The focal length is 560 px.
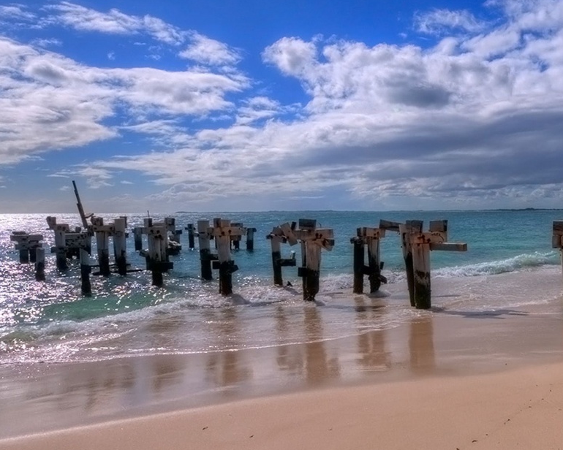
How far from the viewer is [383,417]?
4.93 meters

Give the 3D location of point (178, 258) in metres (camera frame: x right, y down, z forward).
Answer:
(-6.09, 2.08, 34.79)

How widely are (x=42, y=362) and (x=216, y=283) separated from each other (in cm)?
1323

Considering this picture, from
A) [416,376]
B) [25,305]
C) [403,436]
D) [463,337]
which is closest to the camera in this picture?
[403,436]

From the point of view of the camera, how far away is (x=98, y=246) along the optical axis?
24389 mm

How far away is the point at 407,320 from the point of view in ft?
36.1

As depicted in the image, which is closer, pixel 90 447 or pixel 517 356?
pixel 90 447

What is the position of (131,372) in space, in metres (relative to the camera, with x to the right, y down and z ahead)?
(-2.01, 2.01, 7.91)

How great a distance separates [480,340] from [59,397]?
5.91 meters

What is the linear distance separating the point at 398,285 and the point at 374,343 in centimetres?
909

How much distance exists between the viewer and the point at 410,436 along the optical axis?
4.42 meters

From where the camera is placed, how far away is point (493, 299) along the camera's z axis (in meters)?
13.4

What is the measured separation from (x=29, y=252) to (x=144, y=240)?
68.5 ft

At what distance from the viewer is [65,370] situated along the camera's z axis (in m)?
8.34

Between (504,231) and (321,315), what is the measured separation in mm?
47426

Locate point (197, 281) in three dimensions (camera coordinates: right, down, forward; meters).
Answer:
(-3.29, 2.29, 23.00)

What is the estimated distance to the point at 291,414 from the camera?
525 cm

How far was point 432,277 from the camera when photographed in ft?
64.4

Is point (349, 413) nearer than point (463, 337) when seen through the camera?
Yes

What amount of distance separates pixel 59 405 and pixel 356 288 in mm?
10902

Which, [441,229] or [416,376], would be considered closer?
[416,376]

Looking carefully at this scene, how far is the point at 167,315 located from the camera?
1345cm

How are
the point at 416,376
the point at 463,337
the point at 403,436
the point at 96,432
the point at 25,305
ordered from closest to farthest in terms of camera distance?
the point at 403,436, the point at 96,432, the point at 416,376, the point at 463,337, the point at 25,305
